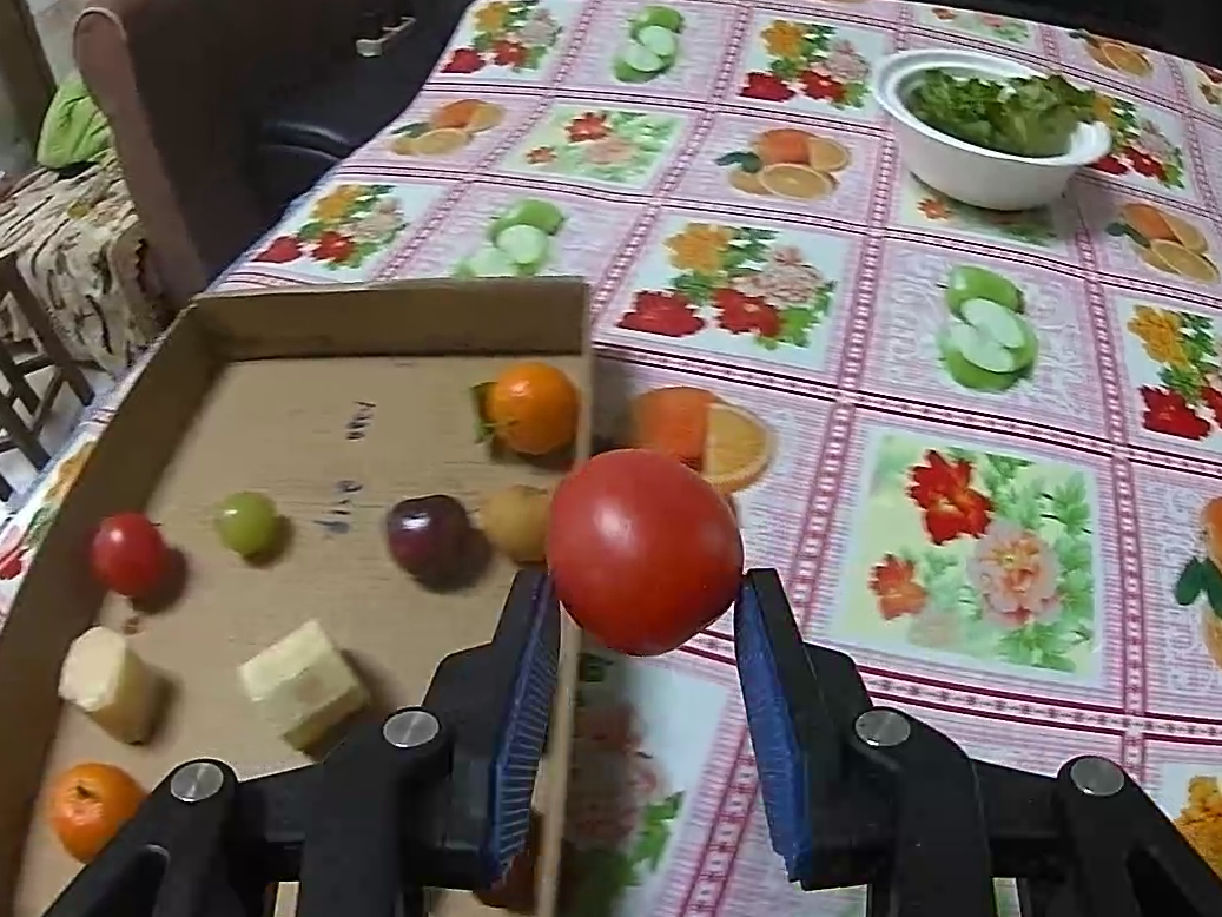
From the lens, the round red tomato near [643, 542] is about 10.9 centimeters away.
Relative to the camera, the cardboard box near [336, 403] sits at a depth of 29.9 centimeters.
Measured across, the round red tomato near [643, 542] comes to 3.1 centimeters.
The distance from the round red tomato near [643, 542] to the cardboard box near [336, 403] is 23.4 centimeters.
